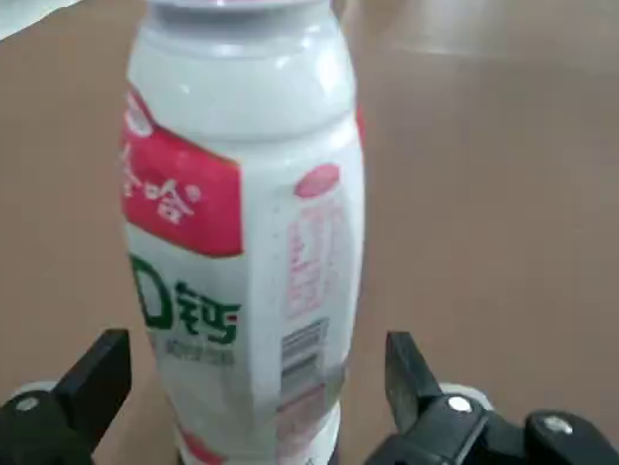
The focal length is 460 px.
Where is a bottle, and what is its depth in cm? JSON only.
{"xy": [242, 158], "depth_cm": 8.0}
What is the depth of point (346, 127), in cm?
9.0
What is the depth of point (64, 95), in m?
0.432
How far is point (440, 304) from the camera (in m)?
0.247
